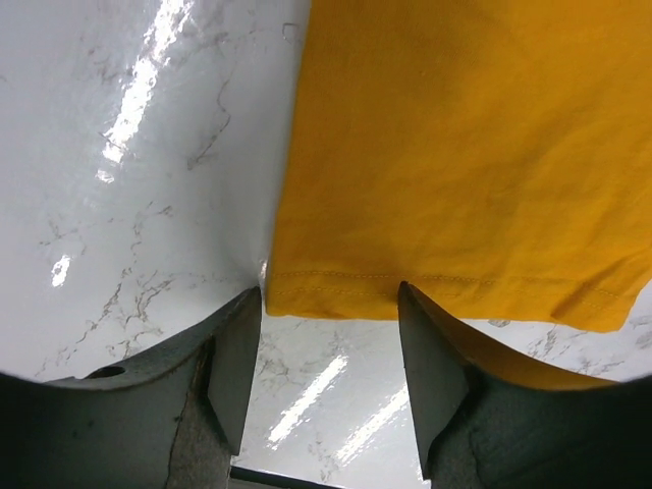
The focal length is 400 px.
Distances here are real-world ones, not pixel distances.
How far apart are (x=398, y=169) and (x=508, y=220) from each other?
49 mm

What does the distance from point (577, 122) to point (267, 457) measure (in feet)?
0.669

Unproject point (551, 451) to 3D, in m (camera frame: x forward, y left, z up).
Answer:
(0.052, -0.029, -0.027)

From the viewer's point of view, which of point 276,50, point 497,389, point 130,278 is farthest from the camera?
point 130,278

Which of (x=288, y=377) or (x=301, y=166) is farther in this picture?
(x=288, y=377)

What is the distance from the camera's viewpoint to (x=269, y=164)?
126 mm

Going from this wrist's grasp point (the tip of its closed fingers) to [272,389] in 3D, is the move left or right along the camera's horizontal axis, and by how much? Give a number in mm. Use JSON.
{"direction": "left", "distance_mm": 25}

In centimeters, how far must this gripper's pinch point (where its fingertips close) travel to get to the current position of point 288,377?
5.2

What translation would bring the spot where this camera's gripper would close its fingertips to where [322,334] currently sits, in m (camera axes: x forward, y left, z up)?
(0.018, 0.002, -0.018)

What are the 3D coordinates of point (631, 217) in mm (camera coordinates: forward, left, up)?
(155, -118, 11)

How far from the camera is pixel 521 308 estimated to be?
17.3 centimetres

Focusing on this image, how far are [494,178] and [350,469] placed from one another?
6.99 inches

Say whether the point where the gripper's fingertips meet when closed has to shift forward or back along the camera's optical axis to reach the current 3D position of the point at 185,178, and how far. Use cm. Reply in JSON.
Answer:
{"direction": "back", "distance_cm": 2.5}

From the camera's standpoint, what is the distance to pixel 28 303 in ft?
0.451

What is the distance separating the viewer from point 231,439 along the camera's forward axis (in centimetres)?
10.5

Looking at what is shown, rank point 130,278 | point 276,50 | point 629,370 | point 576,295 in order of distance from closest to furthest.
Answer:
1. point 276,50
2. point 130,278
3. point 576,295
4. point 629,370

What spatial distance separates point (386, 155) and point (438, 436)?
0.270 feet

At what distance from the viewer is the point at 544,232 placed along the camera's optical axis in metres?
0.153

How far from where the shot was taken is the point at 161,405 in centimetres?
6.3

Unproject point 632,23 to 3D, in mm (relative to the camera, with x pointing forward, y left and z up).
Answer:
(116, -88, 65)

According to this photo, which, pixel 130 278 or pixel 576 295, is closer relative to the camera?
pixel 130 278

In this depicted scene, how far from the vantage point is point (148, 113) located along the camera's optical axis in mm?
113

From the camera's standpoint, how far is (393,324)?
0.170m

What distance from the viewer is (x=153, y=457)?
6.4 centimetres

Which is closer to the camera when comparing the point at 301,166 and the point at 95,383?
the point at 95,383

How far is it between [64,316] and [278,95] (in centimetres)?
11.0

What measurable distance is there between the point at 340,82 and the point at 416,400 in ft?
0.315
